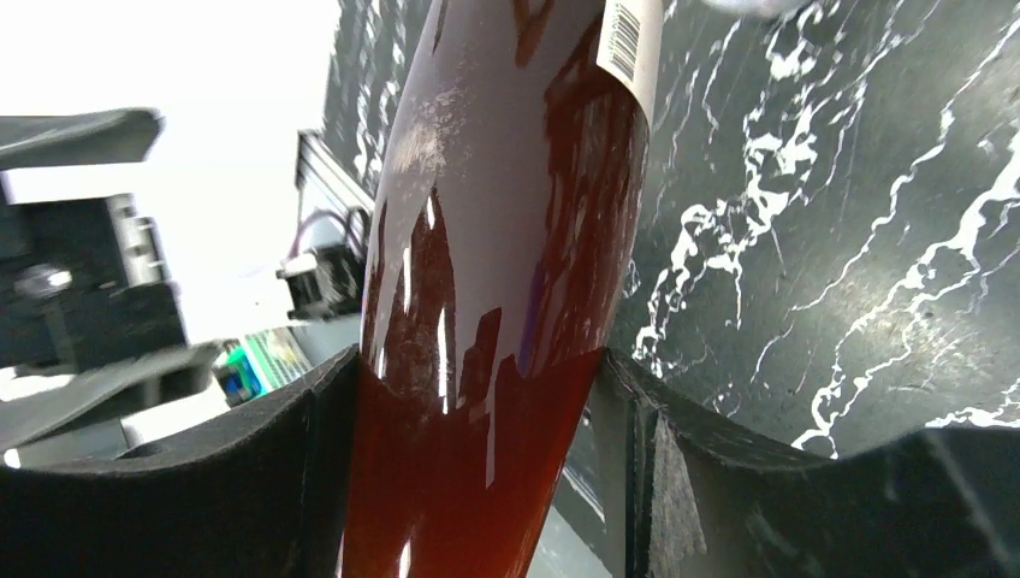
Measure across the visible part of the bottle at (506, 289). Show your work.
Actual span: about 6.0 cm
Opposite edges: (367, 268), (614, 306)
Span in the image = sqrt((614 - 367)^2 + (306 - 268)^2) = 250 px
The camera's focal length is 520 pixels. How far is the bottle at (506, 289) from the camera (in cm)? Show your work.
Depth = focal length * actual span / span in the image = 520 * 6.0 / 250 = 12.5 cm
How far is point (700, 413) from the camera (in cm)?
9.2
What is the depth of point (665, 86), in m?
0.371
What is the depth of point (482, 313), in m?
0.113
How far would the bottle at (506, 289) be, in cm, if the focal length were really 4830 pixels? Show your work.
Depth = focal length * actual span / span in the image = 4830 * 6.0 / 250 = 115.9 cm
